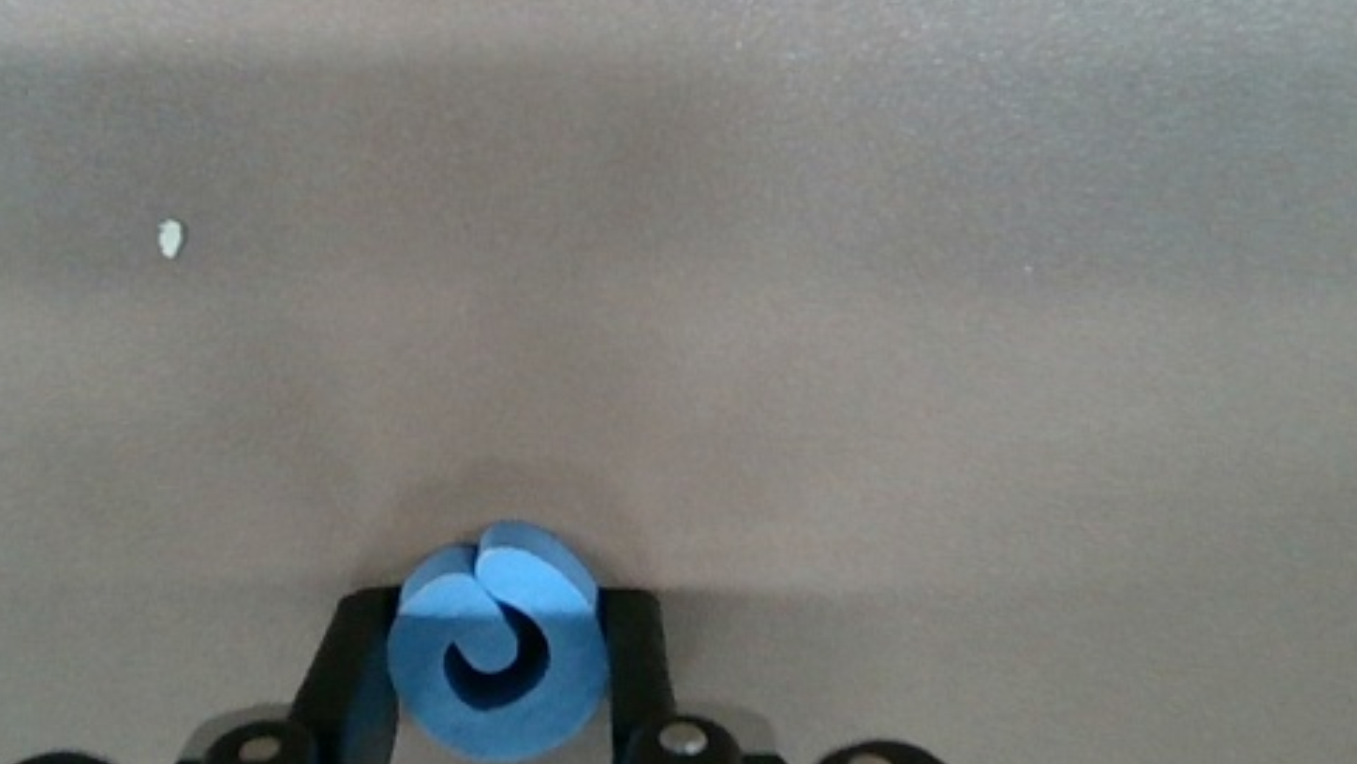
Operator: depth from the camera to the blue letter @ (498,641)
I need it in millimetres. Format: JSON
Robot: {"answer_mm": 149}
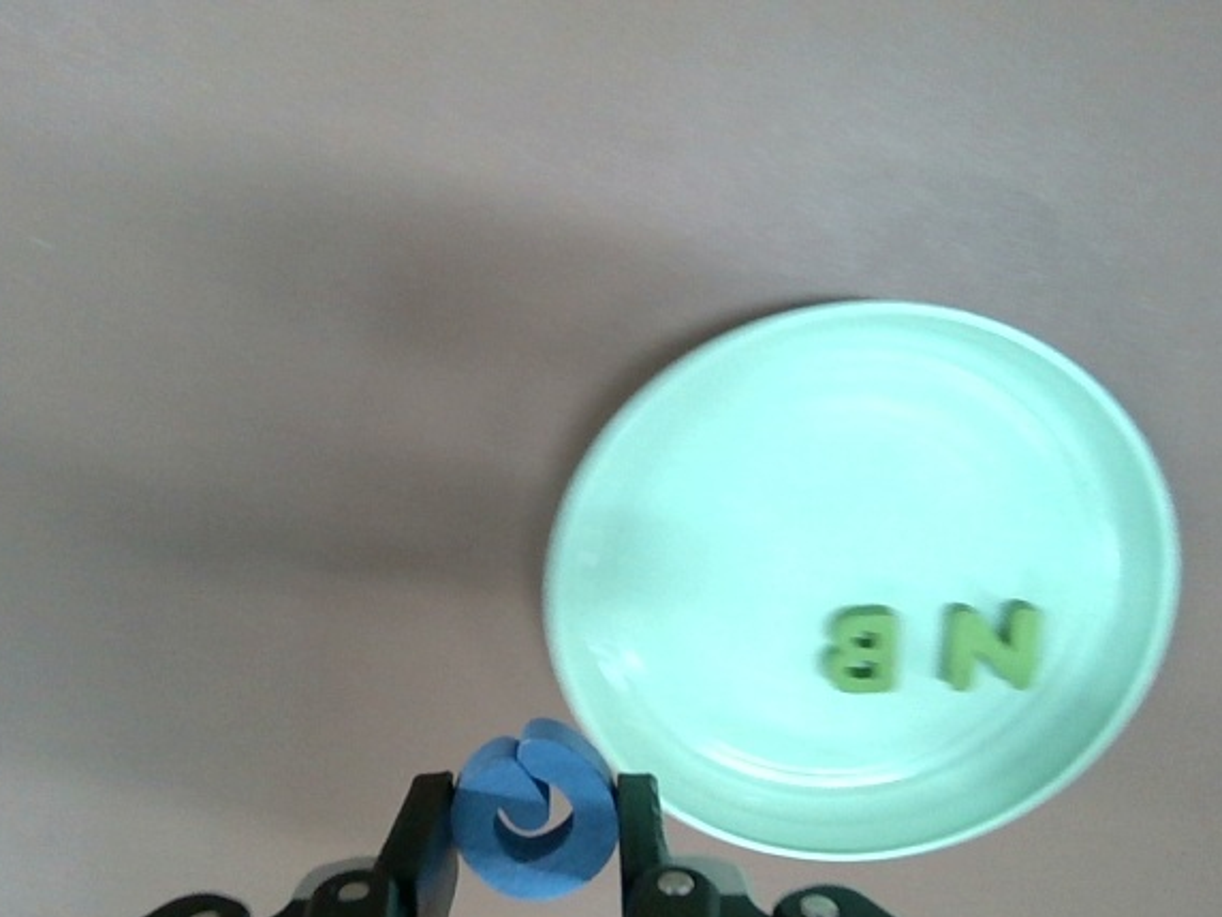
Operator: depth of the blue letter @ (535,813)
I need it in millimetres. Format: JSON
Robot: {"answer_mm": 151}
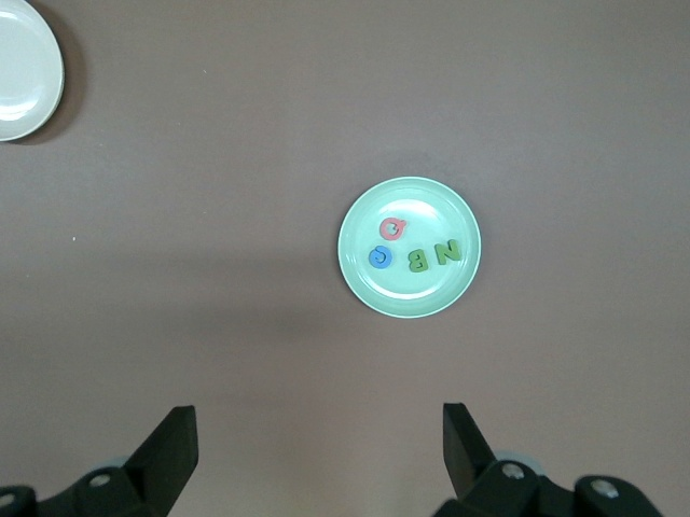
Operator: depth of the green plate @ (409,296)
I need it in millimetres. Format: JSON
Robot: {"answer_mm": 608}
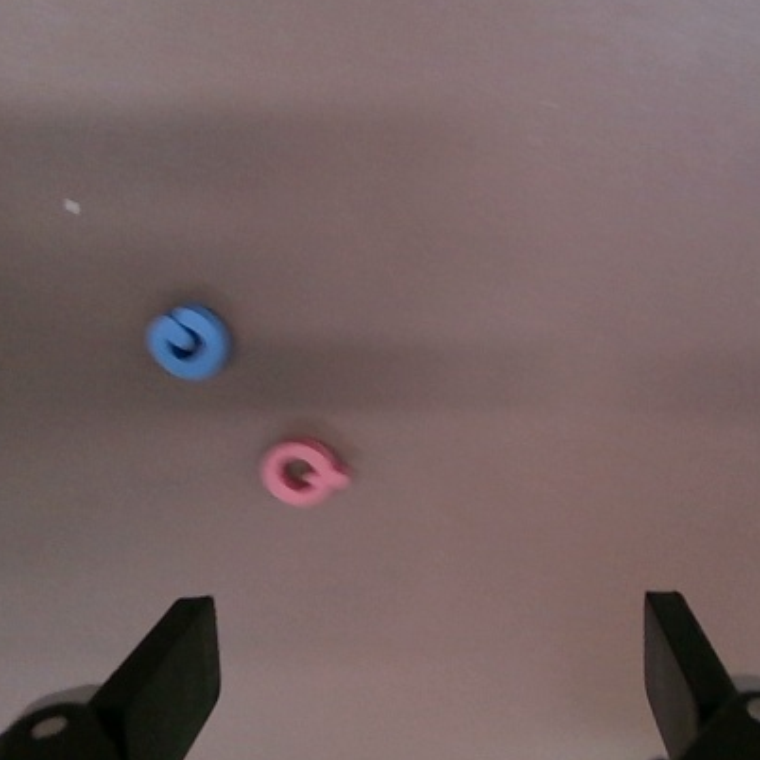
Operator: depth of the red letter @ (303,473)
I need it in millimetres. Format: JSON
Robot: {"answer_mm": 347}
